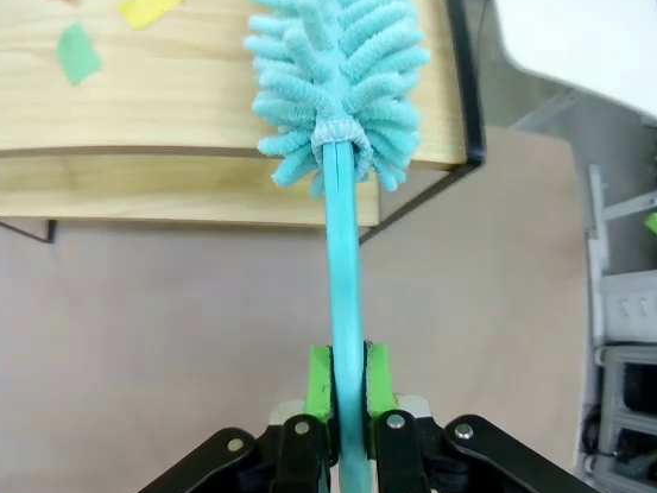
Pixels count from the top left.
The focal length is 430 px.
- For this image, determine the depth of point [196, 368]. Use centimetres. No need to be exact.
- 51 centimetres.
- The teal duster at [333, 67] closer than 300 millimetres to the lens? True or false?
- True.
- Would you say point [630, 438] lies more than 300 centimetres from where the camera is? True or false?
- False.
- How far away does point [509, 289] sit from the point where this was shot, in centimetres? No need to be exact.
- 60 centimetres.
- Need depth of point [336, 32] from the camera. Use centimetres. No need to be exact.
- 14 centimetres.
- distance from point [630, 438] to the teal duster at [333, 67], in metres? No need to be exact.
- 2.03 metres.
